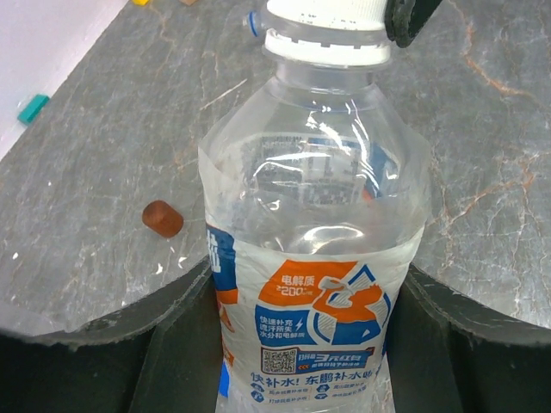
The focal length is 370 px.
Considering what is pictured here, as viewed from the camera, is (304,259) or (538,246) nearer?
(304,259)

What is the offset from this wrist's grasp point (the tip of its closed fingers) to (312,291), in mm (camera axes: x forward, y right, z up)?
(-56, -4, -2)

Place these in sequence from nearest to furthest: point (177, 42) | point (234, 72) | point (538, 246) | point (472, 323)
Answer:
point (472, 323), point (538, 246), point (234, 72), point (177, 42)

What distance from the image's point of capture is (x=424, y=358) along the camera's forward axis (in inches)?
3.30

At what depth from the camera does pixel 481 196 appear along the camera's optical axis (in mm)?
300

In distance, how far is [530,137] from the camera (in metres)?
0.310

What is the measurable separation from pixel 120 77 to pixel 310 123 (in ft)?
1.861

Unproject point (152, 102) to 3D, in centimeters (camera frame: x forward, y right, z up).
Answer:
(51.5, -16.2, 13.9)

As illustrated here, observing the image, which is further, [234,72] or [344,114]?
[234,72]

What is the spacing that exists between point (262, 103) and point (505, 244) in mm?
266

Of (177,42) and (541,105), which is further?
(177,42)

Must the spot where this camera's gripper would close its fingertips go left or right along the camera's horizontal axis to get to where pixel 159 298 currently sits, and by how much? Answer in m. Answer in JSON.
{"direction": "left", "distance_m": 0.041}

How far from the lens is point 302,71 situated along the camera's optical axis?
8.4 cm

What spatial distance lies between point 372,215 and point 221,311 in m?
0.055

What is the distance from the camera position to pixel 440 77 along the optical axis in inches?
14.77

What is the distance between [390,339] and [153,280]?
30.1 cm

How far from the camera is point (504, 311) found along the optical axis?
0.835 ft

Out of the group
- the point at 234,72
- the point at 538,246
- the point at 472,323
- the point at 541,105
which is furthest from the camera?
the point at 234,72

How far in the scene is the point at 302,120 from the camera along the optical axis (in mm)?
86

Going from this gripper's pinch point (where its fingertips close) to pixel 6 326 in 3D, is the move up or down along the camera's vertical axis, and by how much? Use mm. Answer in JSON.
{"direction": "down", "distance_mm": 80}

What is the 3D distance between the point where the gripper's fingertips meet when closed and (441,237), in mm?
193

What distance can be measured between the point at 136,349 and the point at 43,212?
48.9cm

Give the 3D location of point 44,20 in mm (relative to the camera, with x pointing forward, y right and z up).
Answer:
(609, -354, 288)

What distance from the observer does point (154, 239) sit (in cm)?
39.9

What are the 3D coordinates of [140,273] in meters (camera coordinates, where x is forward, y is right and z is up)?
(0.385, -0.133, -0.066)

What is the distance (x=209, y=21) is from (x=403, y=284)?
1.874 feet

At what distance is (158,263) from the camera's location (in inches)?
15.05
